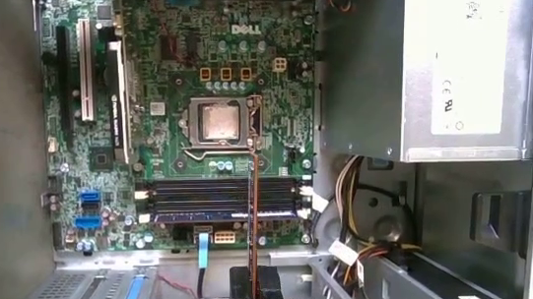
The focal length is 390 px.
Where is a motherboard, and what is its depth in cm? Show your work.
Pixel: (174, 94)
Endpoints: (45, 107), (312, 103)
Size in the image = √((312 − 45)² + (107 − 103)²) = 267 px
Real size ≈ 24.3 cm
Distance = focal length × real size / size in the image = 390 × 24.3 / 267 = 35.5 cm
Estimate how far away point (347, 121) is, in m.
0.308
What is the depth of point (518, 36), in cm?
22.2
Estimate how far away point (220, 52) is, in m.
0.352
